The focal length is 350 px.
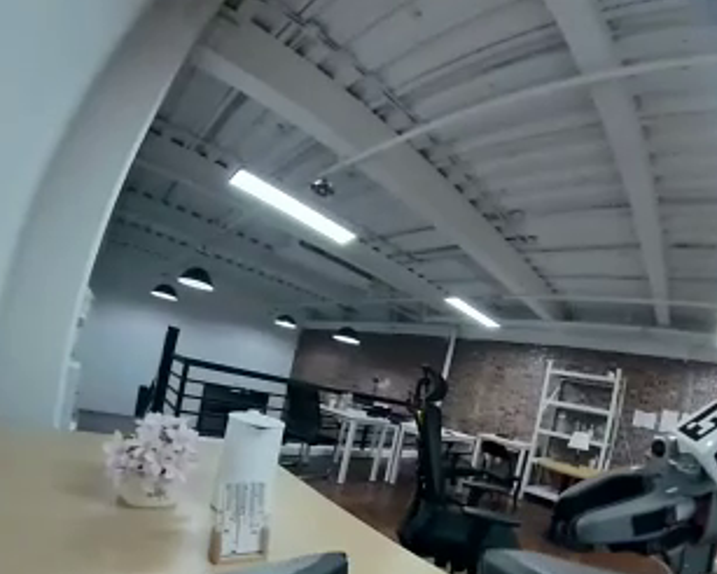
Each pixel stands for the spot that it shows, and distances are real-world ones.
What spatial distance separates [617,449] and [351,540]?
4695 millimetres

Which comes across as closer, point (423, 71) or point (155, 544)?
point (155, 544)

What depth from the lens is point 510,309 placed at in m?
4.927

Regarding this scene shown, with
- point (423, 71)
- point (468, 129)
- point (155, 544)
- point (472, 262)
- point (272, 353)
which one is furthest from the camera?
point (272, 353)

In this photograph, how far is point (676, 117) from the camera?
5.642 ft

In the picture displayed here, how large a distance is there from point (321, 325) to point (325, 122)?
10.668 feet

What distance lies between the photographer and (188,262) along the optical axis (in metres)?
5.083

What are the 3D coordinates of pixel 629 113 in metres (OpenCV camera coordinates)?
(1.501, -1.092, 1.685)

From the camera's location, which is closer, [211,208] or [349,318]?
[211,208]

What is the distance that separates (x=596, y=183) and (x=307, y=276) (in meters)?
3.680

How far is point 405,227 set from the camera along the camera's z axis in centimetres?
386.6

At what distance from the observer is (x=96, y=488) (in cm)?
58.2

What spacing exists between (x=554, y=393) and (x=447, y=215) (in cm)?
304.2

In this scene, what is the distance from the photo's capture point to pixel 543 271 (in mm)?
4033

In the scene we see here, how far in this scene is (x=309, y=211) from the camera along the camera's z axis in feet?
9.853

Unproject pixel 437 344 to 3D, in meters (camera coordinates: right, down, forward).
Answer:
(1.138, 0.805, 4.932)

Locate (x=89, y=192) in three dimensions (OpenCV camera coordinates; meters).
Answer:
(-1.042, -0.410, 1.254)

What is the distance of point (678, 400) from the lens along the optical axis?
337.1 centimetres

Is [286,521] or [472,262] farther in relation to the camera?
[472,262]

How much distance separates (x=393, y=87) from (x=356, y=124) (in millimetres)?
351

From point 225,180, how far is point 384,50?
7.358ft

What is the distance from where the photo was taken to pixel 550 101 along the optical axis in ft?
6.765

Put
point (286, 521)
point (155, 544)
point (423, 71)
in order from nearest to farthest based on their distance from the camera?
point (155, 544)
point (286, 521)
point (423, 71)
